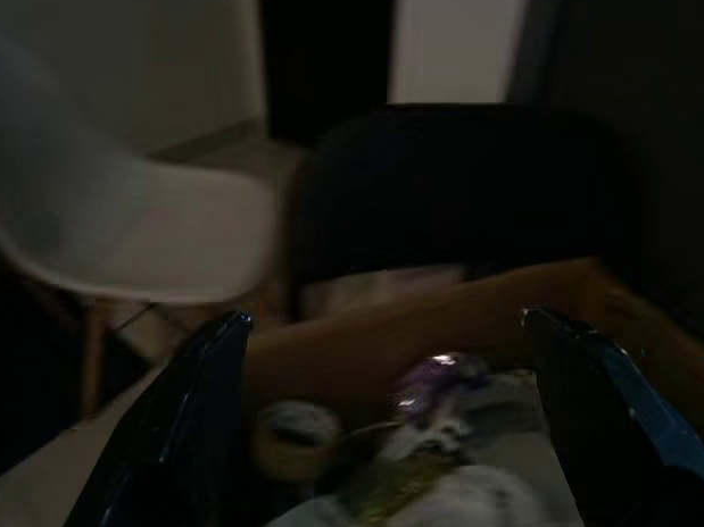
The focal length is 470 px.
Checking: how far is the spot at pixel (18, 488) from my camera right now (centimetres)? Roughly is fine. Roughly 84 cm from the viewpoint.
Checking: how far is the purple wrapper near (432, 378) from my camera right now (centimetres)? Roughly is fine. Roughly 46 cm from the viewpoint.
Checking: how far is the spot at pixel (413, 58) from my camera right now (centimetres)? Roughly is fine. Roughly 54 cm from the viewpoint.
Checking: how far is the spot at pixel (424, 15) from my camera right now (centimetres)? Roughly is fine. Roughly 52 cm from the viewpoint.
